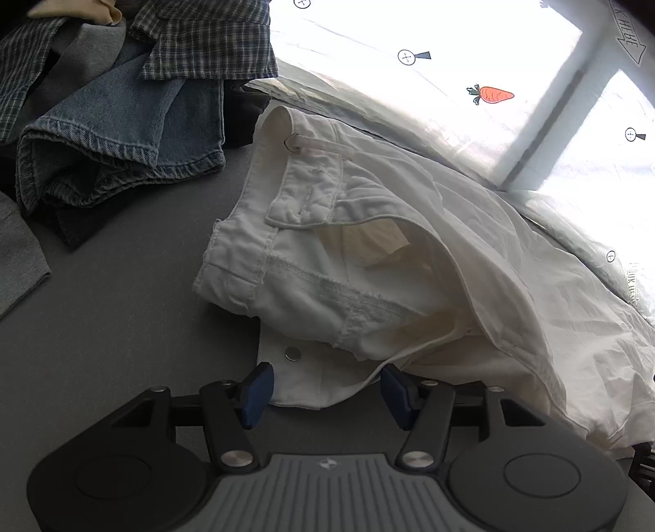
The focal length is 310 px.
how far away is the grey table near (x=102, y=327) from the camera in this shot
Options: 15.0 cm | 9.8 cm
15.0 cm
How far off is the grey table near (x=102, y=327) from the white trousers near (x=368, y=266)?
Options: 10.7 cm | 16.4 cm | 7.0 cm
16.4 cm
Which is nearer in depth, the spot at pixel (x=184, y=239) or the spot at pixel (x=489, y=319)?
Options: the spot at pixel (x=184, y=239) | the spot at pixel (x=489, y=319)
the spot at pixel (x=489, y=319)
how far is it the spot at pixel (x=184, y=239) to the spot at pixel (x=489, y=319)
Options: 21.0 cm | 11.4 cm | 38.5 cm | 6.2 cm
21.0 cm
